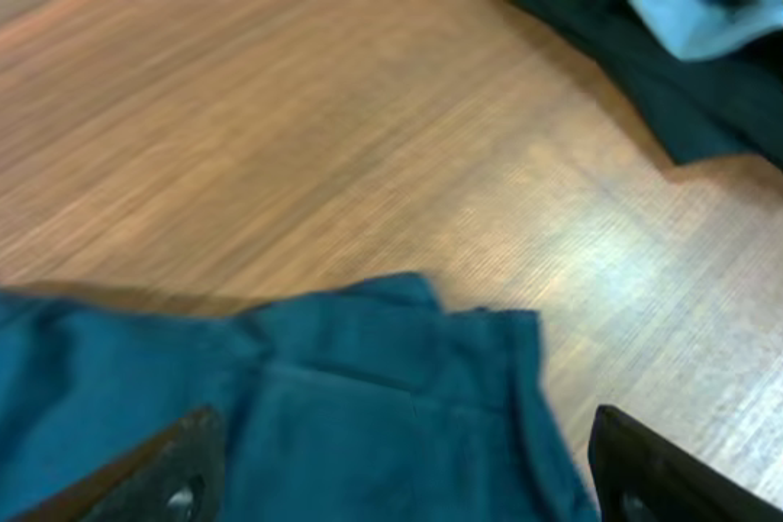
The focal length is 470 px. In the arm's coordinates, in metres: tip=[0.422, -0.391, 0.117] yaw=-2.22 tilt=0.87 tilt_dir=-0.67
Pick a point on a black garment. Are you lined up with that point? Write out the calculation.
Black garment: pixel (718, 108)
Spot straight below the gripper: (401, 447)
Offset right in the image ≈ 0.173 m
Offset up in the image ≈ 0.178 m
Image right, in the arm's axes = (cos(yaw), sin(yaw)) = (cos(-2.22), sin(-2.22)) = (-0.605, -0.797)
Image up, in the arm's axes = (-sin(yaw), cos(yaw)) = (0.797, -0.605)
Move = offset right × image right + offset up × image up = 0.173 × (-0.605, -0.797) + 0.178 × (0.797, -0.605) = (0.037, -0.246) m
Goal = tip + move = (0.422, -0.391) + (0.037, -0.246) = (0.459, -0.637) m
Distance to move = √(0.037² + (-0.246)²) = 0.249 m
Lined up (within 0.02 m)? 0.249 ≥ 0.02, so no
